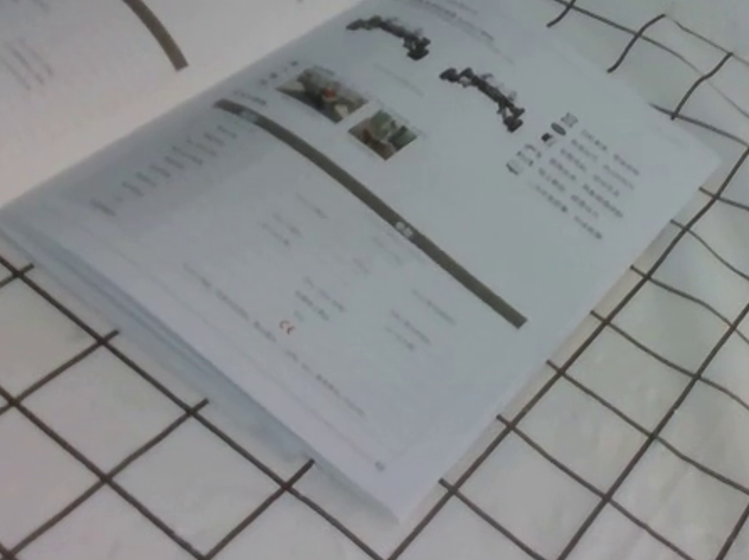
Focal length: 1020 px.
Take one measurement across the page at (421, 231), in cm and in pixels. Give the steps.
Actual span ≈ 20.5 cm
Edge pixels: (229, 82), (561, 340)
Span in the image = √((561 - 229)² + (340 - 82)²) = 420 px
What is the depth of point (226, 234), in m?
0.425
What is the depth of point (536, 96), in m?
0.541
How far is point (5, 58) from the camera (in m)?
0.436
